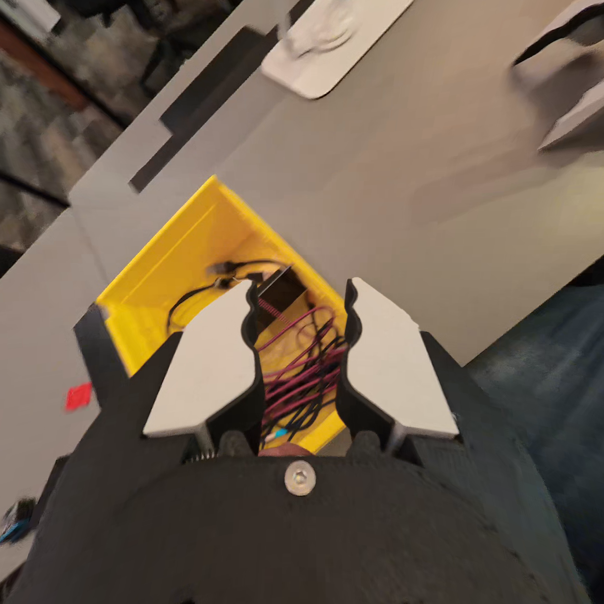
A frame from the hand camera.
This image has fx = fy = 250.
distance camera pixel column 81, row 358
459 mm
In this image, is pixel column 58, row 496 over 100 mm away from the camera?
no
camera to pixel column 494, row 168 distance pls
295 mm
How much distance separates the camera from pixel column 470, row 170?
303 mm
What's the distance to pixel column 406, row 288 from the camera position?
298 mm
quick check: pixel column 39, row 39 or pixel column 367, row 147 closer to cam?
pixel column 367, row 147
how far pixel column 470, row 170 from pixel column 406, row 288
162 mm
